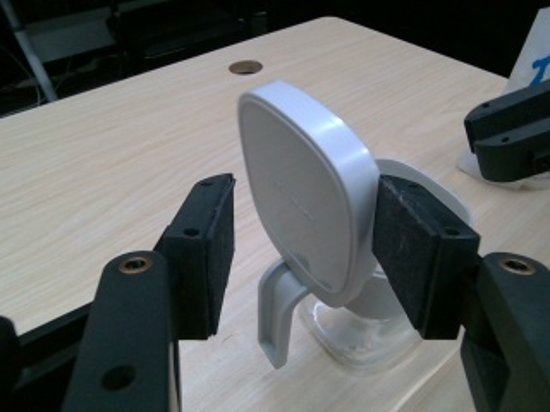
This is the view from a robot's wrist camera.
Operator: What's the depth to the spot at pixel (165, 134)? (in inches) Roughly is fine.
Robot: About 17 inches
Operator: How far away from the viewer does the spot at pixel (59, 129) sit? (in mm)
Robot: About 442 millimeters
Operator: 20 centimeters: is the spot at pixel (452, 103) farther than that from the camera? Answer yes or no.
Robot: Yes
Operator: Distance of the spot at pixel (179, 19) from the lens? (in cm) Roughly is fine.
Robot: About 127 centimeters
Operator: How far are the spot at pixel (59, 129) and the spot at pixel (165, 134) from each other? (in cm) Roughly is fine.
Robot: About 13 centimeters
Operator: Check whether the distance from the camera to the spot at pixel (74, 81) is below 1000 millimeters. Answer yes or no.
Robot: No
